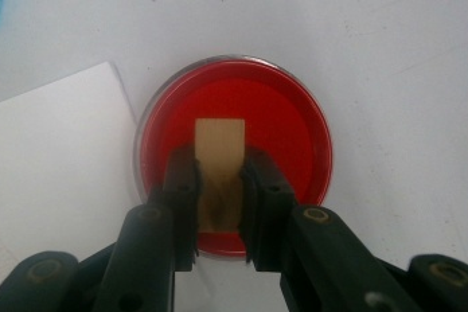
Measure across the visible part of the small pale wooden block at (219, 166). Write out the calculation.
Real span ≈ 3.5 cm
Edge pixels: (219, 119), (219, 230)
Span in the image = 230 - 119 = 111 px
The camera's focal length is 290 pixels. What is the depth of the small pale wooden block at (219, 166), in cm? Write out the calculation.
Distance from the camera = focal length · real span / span in the image = 290 · 3.5 / 111 = 9.1 cm
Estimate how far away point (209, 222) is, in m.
0.09
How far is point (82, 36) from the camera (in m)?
0.12
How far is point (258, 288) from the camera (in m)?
0.13
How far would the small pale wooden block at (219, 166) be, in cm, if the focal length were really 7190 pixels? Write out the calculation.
Distance from the camera = focal length · real span / span in the image = 7190 · 3.5 / 111 = 226.7 cm
